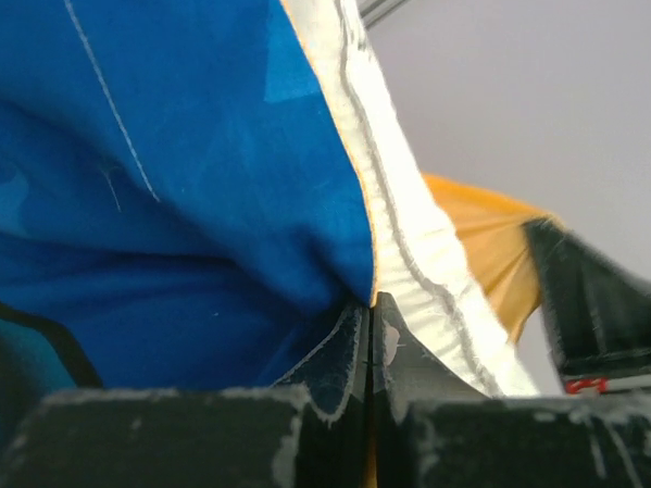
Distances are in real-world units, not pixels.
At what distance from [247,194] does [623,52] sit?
0.691 meters

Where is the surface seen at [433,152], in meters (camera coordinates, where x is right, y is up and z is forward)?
(0.173, 0.146, 0.734)

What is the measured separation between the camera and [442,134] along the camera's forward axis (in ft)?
2.378

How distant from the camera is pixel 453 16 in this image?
704 mm

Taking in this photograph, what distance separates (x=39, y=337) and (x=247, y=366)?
2.94 inches

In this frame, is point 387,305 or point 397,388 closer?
point 397,388

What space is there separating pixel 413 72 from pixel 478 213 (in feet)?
1.785

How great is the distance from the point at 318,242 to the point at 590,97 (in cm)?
65.9

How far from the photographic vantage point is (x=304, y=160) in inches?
5.39

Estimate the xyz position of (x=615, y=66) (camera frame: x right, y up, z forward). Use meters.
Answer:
(0.408, 0.250, 0.613)

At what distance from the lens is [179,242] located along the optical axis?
15.8 centimetres

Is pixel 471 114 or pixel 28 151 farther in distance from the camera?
pixel 471 114

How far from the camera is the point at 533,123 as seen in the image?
66.6 cm

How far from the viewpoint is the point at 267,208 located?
136 millimetres

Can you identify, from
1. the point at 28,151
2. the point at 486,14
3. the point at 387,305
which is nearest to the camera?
the point at 387,305

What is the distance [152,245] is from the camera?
16.0 cm

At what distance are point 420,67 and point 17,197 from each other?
0.674 m

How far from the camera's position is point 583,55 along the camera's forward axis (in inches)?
24.82

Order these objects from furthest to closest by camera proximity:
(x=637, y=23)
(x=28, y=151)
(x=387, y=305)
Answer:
1. (x=637, y=23)
2. (x=28, y=151)
3. (x=387, y=305)

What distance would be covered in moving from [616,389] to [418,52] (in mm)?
630

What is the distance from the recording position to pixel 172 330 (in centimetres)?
16.5

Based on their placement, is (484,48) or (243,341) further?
(484,48)

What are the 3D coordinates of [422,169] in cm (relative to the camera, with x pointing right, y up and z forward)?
(15.6, 12.0, 74.0)
